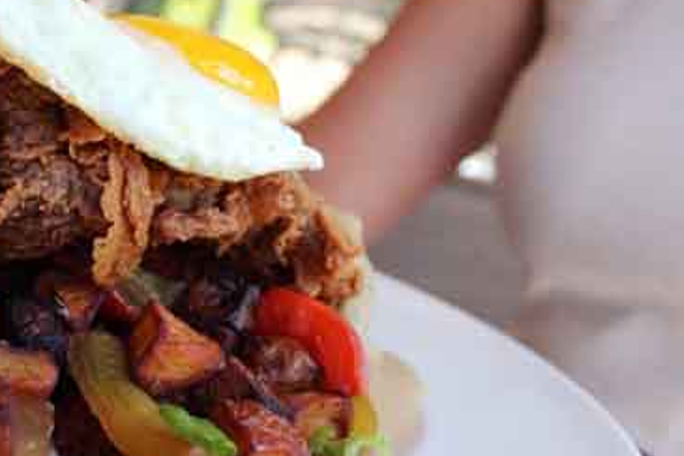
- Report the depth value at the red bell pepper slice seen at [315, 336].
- 39.3 centimeters.
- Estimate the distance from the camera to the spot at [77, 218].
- That's 37.1 centimeters.
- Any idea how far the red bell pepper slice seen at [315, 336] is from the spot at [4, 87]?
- The distance is about 9.0 centimeters.
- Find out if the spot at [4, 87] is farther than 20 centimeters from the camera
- Yes
